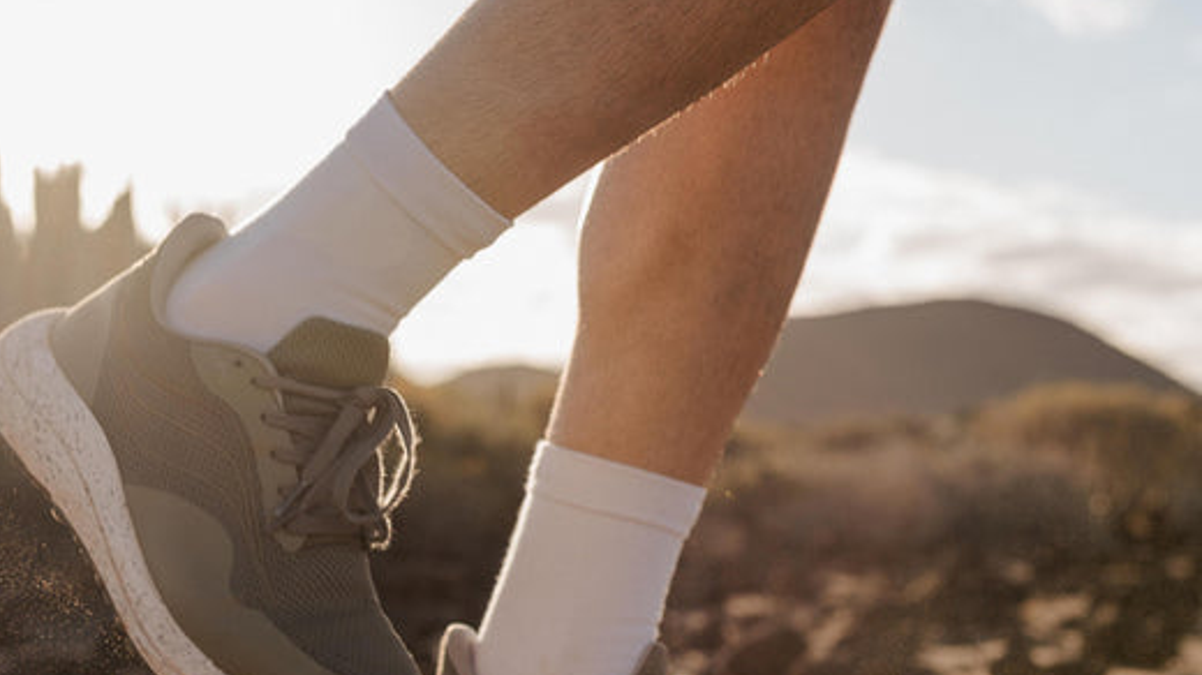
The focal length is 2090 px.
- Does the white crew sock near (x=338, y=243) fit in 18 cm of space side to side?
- yep
